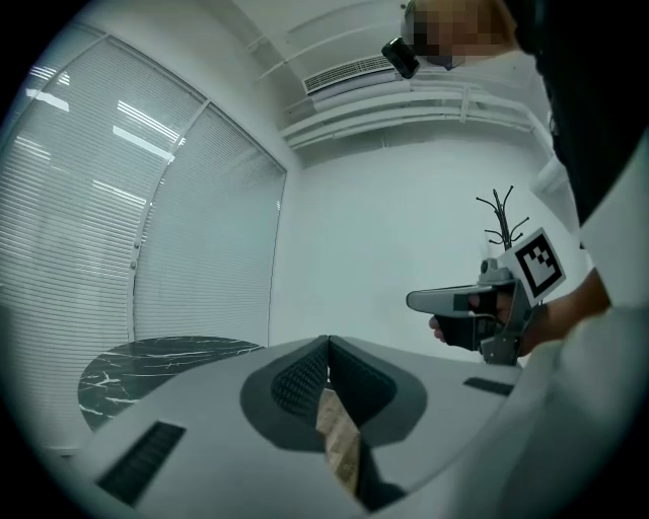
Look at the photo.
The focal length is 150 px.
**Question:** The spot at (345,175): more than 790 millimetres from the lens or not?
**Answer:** Yes.

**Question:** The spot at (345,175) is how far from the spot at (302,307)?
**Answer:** 144.0 centimetres.

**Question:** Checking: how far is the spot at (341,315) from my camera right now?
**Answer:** 122.1 centimetres.

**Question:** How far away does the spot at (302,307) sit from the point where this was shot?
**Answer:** 135.8 centimetres.

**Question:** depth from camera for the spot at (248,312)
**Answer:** 115.5 centimetres.

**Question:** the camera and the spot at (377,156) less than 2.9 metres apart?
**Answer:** Yes.

